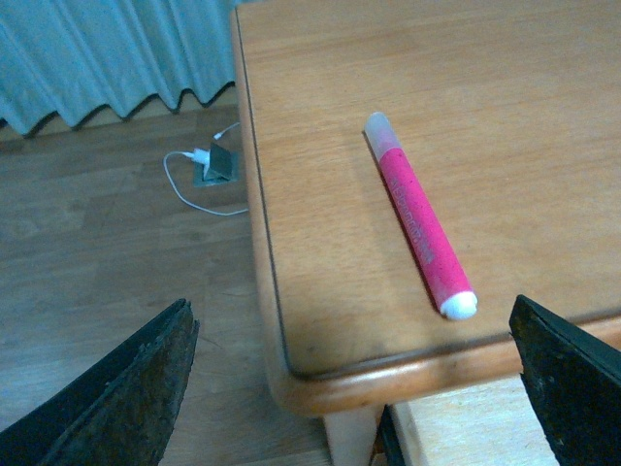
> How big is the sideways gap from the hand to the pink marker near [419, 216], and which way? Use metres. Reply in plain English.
I need to move sideways to line up with the pink marker near [419, 216], and the move is 0.043m to the right.
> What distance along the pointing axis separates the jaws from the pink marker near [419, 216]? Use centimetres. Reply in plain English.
Looking down the gripper's axis, the fingertips are behind the pink marker near [419, 216] by 8.5cm.
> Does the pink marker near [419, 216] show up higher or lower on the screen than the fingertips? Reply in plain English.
The pink marker near [419, 216] is higher in the picture.
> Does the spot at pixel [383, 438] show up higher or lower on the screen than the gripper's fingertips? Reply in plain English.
The spot at pixel [383, 438] is lower in the picture.
